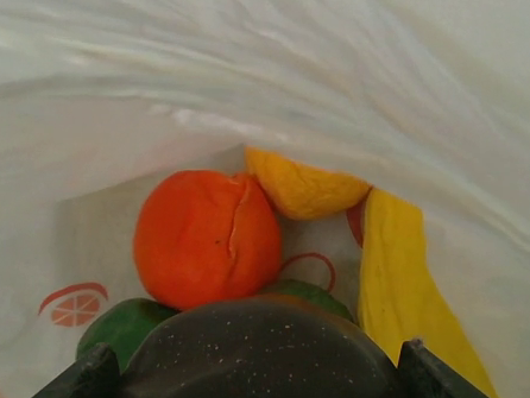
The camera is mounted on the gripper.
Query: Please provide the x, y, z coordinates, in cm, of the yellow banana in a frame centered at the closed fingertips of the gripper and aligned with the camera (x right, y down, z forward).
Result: 6.5, 0.1, 10.5
